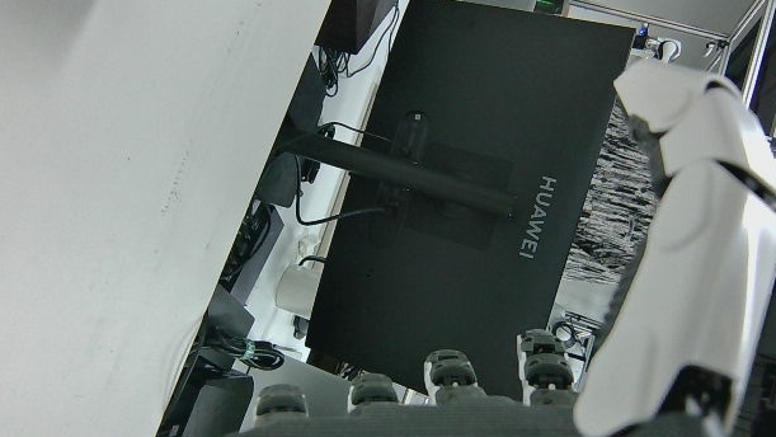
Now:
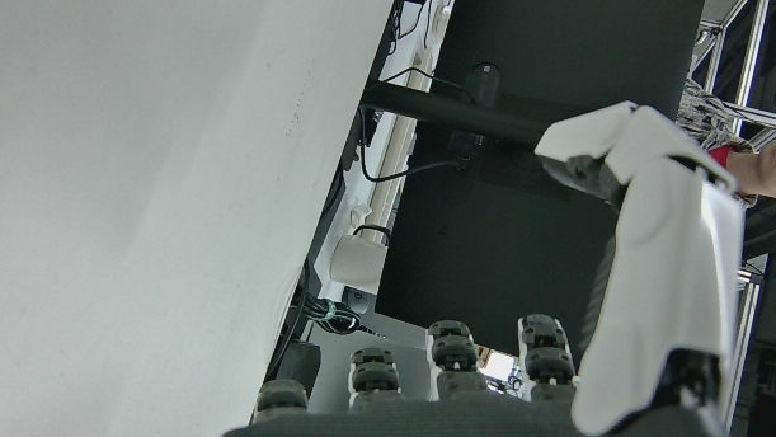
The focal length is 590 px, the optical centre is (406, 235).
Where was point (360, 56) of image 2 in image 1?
[261, 122]
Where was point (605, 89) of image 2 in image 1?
[526, 144]
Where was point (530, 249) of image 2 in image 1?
[448, 296]
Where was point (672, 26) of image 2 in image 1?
[593, 84]
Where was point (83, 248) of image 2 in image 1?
out of view
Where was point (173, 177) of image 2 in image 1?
[9, 277]
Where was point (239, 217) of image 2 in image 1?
[104, 294]
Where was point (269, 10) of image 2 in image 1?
[123, 112]
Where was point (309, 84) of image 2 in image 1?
[189, 162]
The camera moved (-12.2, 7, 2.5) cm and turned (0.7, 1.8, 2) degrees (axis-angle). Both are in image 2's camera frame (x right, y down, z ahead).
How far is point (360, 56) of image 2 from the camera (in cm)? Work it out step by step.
In image 1: (261, 122)
Lens distortion: small
With the camera's turn undone = (261, 122) rotated by (-0.7, -1.8, -2) degrees = (238, 134)
Disparity in x = 238 - 360 = -122 px
Pixels from centre = 238 - 406 = -168 px
Depth = (focal length * move right - pixels from centre * move ahead) / disparity = (590 * (-12.2) - (-168) * 2.5) / (-122) = (-7198 - (-420)) / (-122) = -6778 / (-122) = 55.6 cm
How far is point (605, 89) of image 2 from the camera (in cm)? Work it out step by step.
In image 1: (526, 144)
Lens distortion: small
With the camera's turn undone = (526, 144) rotated by (-0.7, -1.8, -2) degrees = (504, 148)
Disparity in x = 504 - 605 = -101 px
Pixels from centre = 504 - 406 = 98 px
Depth = (focal length * move right - pixels from centre * move ahead) / disparity = (590 * (-12.2) - 98 * 2.5) / (-101) = (-7198 - 245) / (-101) = -7443 / (-101) = 73.7 cm
